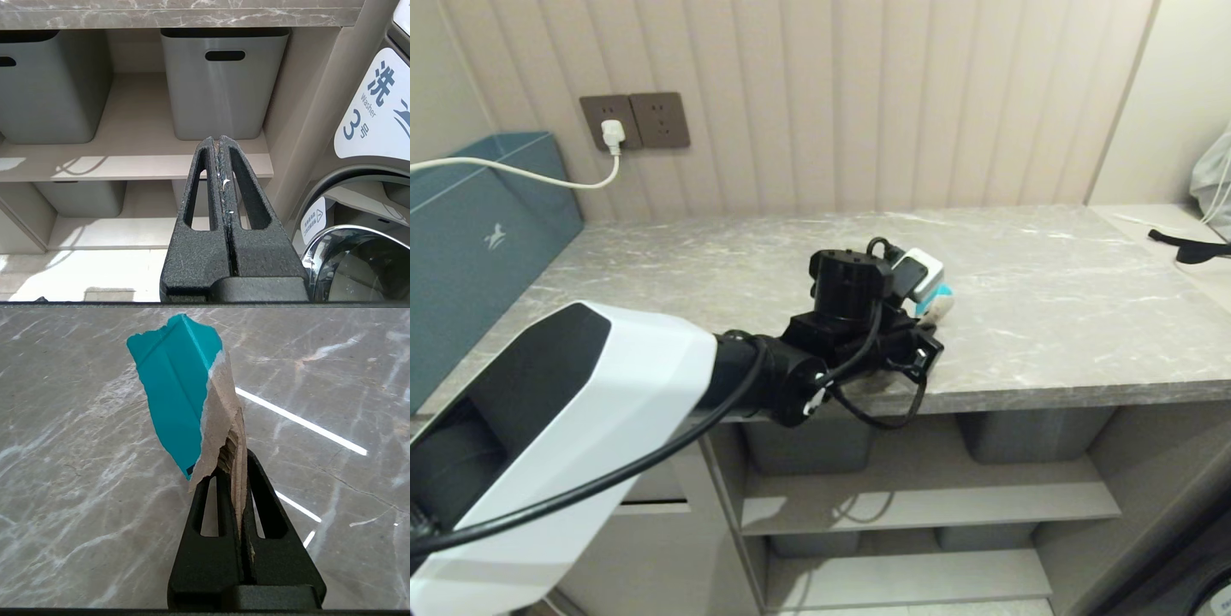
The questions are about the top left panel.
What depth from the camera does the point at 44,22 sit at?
33.3cm

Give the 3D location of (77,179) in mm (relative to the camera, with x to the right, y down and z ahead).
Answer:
(-312, 62, 663)

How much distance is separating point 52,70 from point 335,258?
61.9cm

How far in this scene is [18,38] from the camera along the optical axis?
1.626 feet

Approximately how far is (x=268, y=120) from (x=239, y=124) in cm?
7.6

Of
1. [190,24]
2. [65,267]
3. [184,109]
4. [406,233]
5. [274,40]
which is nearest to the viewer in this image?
[406,233]

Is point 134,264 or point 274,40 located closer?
point 274,40

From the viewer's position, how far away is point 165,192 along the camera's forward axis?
3.604ft

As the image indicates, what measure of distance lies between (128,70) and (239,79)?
49.4cm

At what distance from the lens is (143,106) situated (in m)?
0.83

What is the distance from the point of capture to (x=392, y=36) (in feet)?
0.90

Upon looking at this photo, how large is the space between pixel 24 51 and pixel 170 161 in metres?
0.38

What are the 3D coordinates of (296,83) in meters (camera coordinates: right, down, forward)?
(0.168, -0.131, 0.516)

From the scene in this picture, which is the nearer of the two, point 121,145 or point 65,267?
point 121,145

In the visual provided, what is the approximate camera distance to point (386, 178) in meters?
0.30

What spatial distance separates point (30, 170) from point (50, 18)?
45.8 centimetres

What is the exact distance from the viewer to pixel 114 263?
3.094ft

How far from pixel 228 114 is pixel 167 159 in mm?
190

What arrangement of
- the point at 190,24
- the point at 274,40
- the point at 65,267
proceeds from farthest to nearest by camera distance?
the point at 65,267
the point at 274,40
the point at 190,24

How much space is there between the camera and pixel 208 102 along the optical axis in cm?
63.2

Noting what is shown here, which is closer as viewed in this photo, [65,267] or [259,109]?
[259,109]

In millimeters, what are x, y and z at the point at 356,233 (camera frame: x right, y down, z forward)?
(198, 103, 366)

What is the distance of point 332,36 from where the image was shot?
38.1cm
